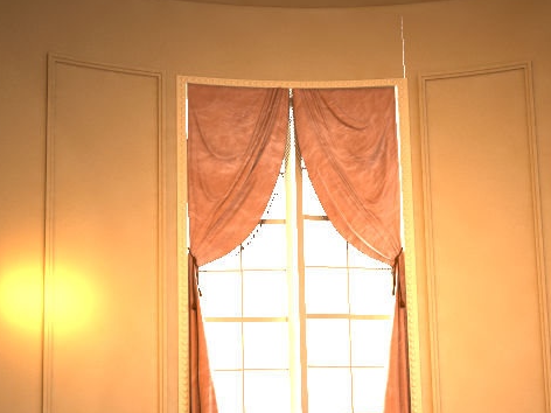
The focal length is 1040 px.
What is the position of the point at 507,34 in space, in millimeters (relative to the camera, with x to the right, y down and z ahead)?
(1430, -1054, 6476)

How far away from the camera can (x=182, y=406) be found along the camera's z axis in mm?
5931

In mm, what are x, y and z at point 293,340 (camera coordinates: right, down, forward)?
(110, 821, 6329)

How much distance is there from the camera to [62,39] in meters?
6.30

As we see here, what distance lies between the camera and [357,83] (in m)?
6.58

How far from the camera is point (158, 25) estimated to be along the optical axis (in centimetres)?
656

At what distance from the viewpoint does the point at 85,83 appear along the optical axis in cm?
629

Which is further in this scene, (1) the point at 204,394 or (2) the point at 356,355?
(2) the point at 356,355

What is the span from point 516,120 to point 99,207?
2.54m

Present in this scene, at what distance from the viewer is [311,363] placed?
6.21 m

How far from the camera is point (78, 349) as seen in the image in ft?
19.1

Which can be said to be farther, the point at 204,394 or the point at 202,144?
the point at 202,144

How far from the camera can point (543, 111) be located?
246 inches

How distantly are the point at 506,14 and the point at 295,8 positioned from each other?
4.32 feet

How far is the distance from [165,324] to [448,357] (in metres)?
1.68

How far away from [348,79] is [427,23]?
0.61m

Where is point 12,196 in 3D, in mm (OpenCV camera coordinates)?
(-1456, -46, 5893)

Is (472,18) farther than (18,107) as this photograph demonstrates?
Yes

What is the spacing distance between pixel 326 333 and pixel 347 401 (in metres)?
0.44

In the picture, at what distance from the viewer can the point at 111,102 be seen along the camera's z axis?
6320 millimetres

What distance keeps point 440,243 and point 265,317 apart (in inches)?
45.9
